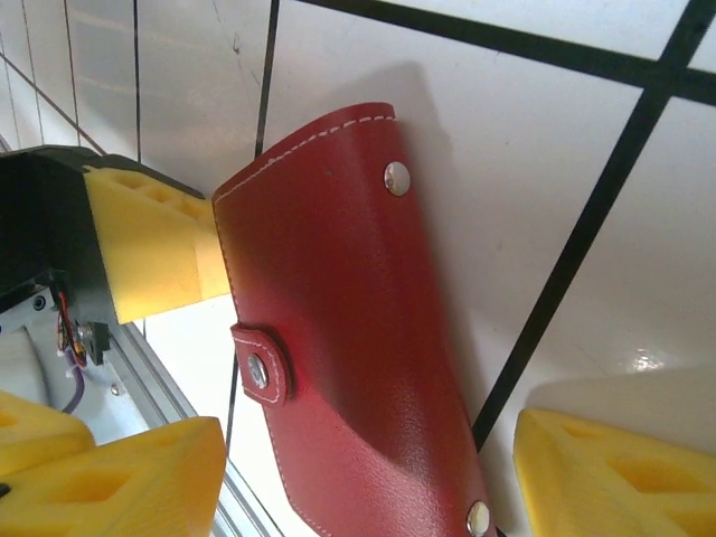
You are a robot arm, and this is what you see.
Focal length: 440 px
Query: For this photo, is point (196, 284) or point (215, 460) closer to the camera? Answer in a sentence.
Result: Comparing point (196, 284) with point (215, 460), the nearer to the camera is point (215, 460).
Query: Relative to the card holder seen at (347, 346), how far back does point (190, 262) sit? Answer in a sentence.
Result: The range offset of point (190, 262) beyond the card holder seen at (347, 346) is 2.0in.
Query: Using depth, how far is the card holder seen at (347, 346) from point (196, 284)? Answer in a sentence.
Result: Going straight from the card holder seen at (347, 346) to point (196, 284) covers 3.1in.
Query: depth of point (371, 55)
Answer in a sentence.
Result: The camera depth at point (371, 55) is 4.0in.
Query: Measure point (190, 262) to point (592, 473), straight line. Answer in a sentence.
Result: As the crow flies, point (190, 262) to point (592, 473) is 5.0in.
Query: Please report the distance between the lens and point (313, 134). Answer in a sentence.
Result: The range from the camera to point (313, 134) is 3.5in.
